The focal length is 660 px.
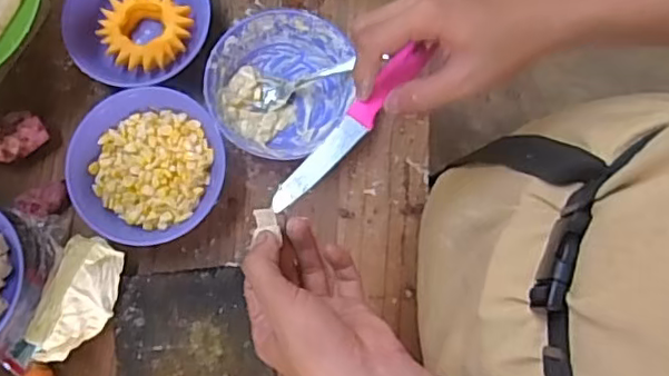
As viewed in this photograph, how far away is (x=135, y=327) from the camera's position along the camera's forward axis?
1.988 ft

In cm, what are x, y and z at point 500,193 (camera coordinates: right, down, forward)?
(10.8, 0.2, 46.4)

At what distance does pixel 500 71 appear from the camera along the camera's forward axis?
17.15 inches

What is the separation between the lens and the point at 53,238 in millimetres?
608

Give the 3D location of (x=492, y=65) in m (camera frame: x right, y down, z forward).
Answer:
(0.098, -0.079, 0.433)

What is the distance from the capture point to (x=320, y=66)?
67.6cm

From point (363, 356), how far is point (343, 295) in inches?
3.05

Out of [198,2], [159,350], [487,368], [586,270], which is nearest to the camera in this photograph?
[586,270]

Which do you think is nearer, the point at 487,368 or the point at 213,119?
the point at 487,368

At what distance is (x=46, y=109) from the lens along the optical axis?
671mm

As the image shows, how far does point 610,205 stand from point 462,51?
0.415ft

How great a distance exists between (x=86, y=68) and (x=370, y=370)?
0.42 metres

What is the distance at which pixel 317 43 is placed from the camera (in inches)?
26.39

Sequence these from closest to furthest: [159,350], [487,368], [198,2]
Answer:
[487,368]
[159,350]
[198,2]

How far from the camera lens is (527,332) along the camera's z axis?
414 millimetres

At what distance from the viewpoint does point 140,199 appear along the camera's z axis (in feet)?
2.04

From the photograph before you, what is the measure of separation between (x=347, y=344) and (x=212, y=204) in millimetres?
278

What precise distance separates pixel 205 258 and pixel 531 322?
1.064 feet

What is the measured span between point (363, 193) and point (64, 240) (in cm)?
29.5

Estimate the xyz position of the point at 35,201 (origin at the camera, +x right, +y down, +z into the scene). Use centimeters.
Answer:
(-29.3, 1.4, 61.3)

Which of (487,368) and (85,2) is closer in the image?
(487,368)

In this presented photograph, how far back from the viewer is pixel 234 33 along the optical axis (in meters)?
0.64
